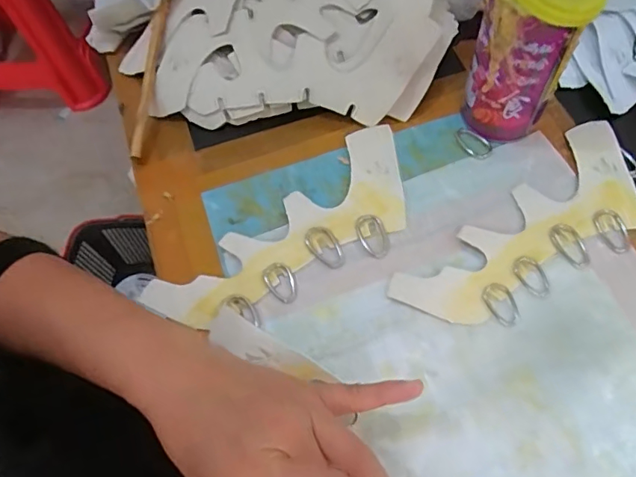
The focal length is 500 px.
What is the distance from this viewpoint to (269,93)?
416 millimetres

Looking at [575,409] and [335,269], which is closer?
[575,409]

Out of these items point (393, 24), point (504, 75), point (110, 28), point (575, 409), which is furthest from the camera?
point (110, 28)

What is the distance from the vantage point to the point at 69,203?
133.3 centimetres

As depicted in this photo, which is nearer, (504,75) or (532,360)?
(532,360)

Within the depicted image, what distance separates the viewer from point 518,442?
0.29 metres

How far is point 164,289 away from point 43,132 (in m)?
1.32

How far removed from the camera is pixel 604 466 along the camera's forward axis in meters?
0.28

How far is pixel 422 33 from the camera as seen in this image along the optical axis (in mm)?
399

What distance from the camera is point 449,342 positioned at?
324mm

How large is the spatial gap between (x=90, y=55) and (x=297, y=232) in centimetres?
131.0

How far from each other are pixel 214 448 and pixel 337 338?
115mm

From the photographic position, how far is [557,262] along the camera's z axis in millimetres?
343

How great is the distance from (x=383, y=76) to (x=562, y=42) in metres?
0.14

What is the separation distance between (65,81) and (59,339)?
1336 millimetres

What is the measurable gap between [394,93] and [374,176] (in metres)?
0.07

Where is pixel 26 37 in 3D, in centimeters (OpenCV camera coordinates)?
(-75.2, -51.9, 132.0)

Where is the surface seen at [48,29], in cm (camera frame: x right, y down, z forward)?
(-71.0, -55.1, 134.4)

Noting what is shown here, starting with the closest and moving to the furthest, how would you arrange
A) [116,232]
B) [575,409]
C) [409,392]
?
[409,392] < [575,409] < [116,232]

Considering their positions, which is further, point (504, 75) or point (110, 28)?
point (110, 28)

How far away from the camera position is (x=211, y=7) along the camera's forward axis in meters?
0.44

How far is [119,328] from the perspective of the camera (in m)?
0.29

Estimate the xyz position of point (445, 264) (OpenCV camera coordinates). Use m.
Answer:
(0.089, 0.018, 0.348)
